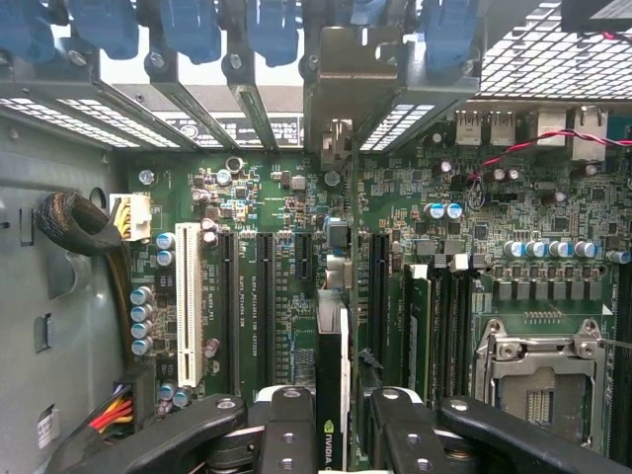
[request] Please report how much more distance separates the camera from the point at (264,107) than from the point at (420,453).
[reply] Roughly 2.0 in.
[request] Camera-to-point at (552,100) range?
[reply] Roughly 7.0 in.
[request] Find the real distance, not the image one, between the point at (420,453) and the point at (257,388).
[reply] Roughly 6.0 in.
[request] As seen in the photo, which lies farther from the camera: the point at (62,123) or the point at (257,388)?
[reply] The point at (257,388).
[request] Can you see whether the point at (42,413) or the point at (579,115) is farther from the camera?
[reply] The point at (579,115).
[request] Tell me the distance between the point at (62,123) and the point at (264,107).
[reply] Roughly 3.1 in.
[request] How far would I have to move to get from the point at (552,100) to the point at (42,413) in a straight line?
[reply] Roughly 10.1 in.
